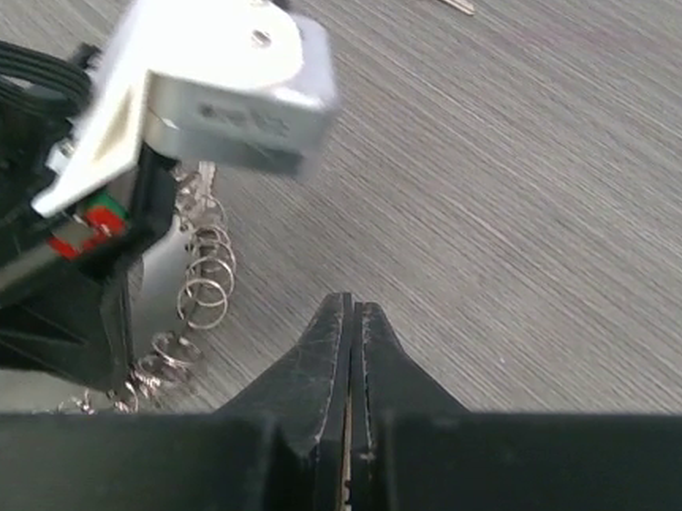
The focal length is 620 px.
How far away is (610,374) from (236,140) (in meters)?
0.209

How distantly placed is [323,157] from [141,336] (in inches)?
5.00

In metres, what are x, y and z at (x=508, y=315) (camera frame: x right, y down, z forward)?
(0.078, 0.028, 0.284)

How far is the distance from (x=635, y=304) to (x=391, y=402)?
0.240m

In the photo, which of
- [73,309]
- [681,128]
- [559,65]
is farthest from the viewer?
[559,65]

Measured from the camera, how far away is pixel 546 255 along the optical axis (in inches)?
11.74

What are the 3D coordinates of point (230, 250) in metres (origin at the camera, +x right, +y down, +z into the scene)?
(-0.053, -0.002, 0.301)

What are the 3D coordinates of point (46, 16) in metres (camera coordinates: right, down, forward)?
(-0.178, -0.145, 0.376)

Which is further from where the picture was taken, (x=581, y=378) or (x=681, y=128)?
(x=681, y=128)

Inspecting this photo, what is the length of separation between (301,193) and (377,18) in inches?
5.24

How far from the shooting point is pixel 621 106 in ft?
1.115

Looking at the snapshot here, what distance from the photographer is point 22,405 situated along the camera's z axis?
26.8 cm

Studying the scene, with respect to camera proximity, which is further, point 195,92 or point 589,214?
point 589,214

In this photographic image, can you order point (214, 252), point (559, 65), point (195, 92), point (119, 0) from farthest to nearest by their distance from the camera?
point (119, 0) → point (559, 65) → point (214, 252) → point (195, 92)

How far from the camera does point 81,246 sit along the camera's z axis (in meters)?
0.156

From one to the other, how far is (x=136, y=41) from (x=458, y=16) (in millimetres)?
283

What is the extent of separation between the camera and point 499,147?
1.075 ft

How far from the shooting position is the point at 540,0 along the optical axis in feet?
1.243

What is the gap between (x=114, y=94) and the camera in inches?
5.39

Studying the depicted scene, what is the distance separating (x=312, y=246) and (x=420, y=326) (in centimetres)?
6.5

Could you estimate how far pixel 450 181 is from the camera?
1.044ft

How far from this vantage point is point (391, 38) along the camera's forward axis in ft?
1.197

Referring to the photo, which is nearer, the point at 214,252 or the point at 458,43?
the point at 214,252
